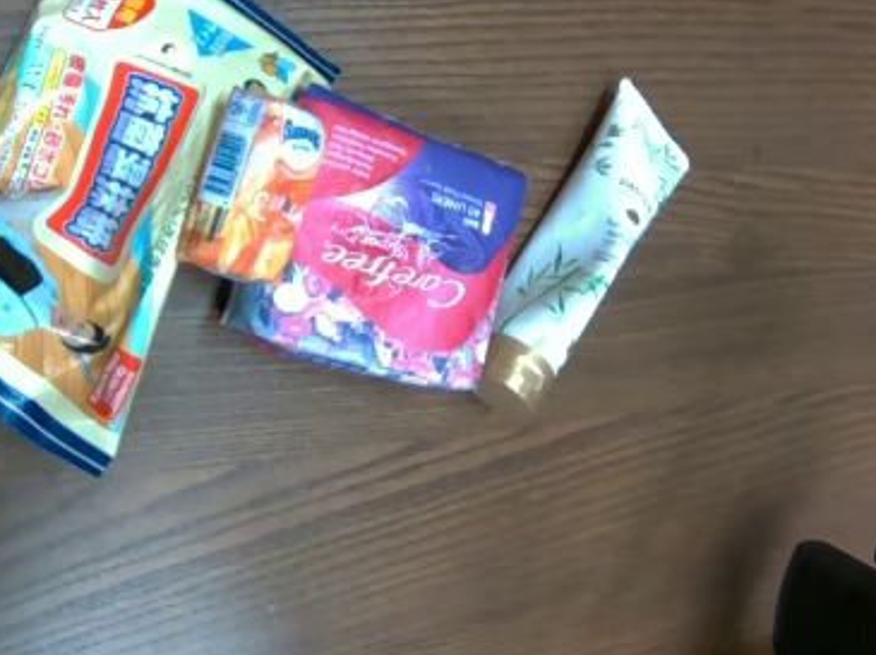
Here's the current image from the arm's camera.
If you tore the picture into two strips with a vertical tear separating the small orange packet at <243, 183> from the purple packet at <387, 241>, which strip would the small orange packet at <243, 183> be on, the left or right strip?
Left.
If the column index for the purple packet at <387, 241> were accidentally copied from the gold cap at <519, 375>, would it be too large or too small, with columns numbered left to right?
Too large.
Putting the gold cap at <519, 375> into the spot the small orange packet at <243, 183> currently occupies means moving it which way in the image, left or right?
Left.
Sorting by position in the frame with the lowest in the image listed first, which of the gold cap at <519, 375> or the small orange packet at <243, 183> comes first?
The gold cap.
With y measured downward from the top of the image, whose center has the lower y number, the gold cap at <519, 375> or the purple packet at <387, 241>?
The purple packet.
